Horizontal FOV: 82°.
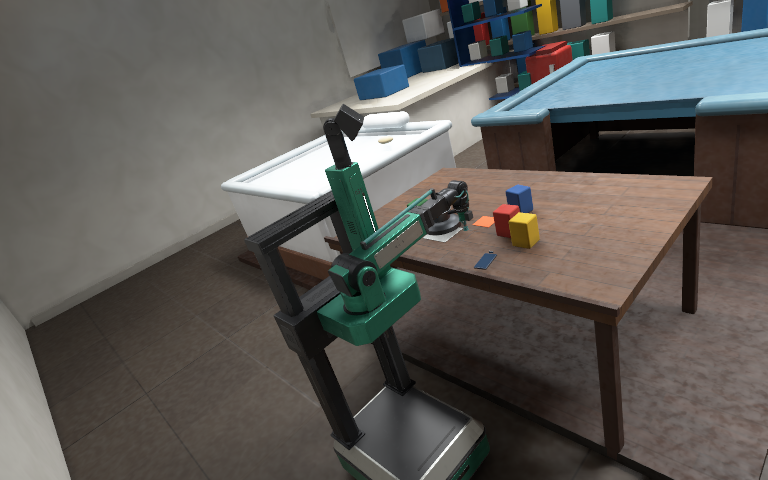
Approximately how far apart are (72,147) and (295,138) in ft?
9.13

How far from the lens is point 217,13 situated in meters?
5.62

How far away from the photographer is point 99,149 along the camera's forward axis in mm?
4984

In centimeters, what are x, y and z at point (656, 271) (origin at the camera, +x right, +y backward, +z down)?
(165.9, -270.9, 19.2)

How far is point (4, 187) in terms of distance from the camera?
176.59 inches

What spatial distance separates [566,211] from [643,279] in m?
0.62

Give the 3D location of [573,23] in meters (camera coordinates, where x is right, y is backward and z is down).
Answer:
(2.411, -5.663, -2.755)

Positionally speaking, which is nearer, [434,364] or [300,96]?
[434,364]

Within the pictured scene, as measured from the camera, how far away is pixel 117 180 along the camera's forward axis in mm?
5146

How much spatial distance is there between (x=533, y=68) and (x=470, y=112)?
954 mm

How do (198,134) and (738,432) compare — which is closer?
(738,432)

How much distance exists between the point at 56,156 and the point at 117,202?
0.74m

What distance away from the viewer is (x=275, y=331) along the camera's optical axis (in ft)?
11.14

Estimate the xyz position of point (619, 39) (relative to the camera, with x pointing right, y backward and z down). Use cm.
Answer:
(299.4, -566.0, -254.9)

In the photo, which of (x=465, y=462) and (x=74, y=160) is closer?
(x=465, y=462)

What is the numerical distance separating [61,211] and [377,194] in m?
3.65

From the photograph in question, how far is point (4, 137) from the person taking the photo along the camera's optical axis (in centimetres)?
443.0

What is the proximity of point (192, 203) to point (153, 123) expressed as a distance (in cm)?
105.6

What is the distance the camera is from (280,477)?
2.21m

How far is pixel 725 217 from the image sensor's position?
289.7cm

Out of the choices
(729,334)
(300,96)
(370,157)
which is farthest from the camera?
(300,96)

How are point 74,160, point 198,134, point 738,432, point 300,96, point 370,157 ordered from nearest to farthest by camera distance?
point 738,432
point 370,157
point 74,160
point 198,134
point 300,96

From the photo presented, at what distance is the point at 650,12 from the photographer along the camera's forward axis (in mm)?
5083
